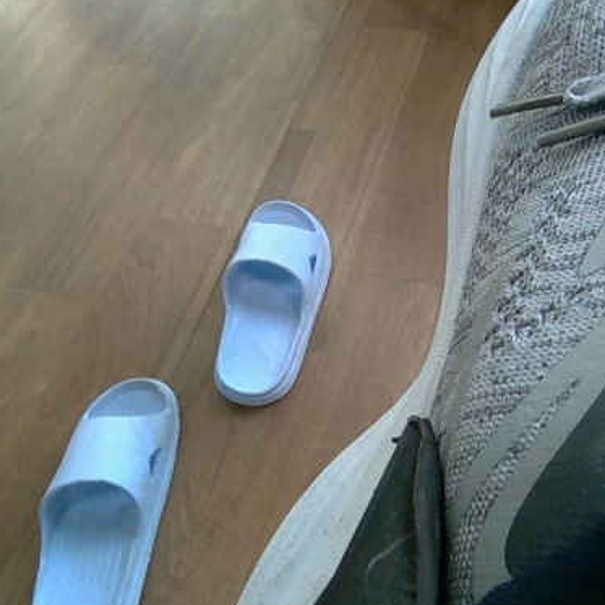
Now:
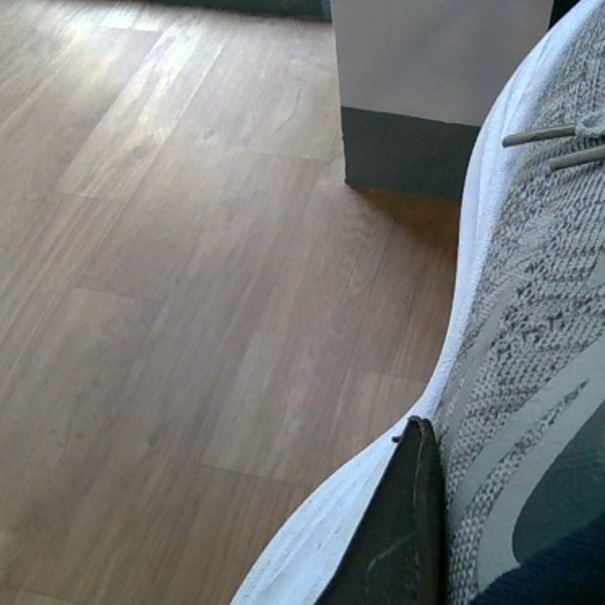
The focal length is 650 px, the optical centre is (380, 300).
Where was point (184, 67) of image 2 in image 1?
hidden
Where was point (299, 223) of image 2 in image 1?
hidden
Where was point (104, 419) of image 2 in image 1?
hidden
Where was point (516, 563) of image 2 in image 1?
on the gripper
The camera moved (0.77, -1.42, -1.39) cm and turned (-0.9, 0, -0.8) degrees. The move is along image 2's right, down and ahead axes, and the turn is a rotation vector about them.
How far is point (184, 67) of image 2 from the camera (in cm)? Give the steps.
Same point in image 1: hidden, so can't triangulate
Depth ≈ 110.1 cm
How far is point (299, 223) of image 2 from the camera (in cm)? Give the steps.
Same point in image 1: hidden, so can't triangulate
Depth ≈ 87.6 cm
